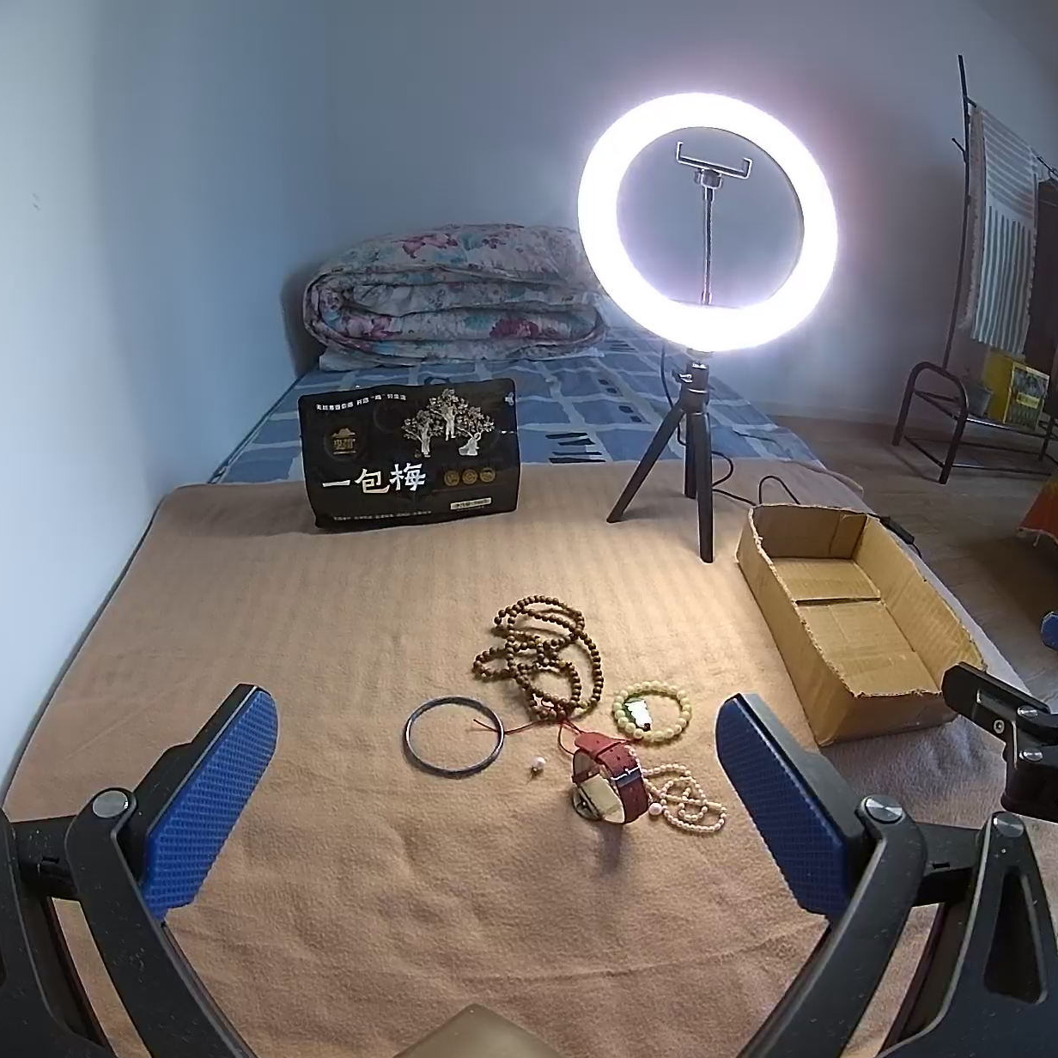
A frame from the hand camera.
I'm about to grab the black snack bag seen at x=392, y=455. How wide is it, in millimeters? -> 151 millimeters
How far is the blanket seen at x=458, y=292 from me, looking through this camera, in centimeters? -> 112.6 centimeters
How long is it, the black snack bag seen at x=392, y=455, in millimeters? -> 237 millimeters
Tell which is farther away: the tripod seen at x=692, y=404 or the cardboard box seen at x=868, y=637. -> the tripod
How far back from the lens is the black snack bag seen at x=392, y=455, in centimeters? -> 56.1 centimeters
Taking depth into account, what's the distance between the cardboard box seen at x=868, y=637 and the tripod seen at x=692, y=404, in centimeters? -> 29.7 centimeters
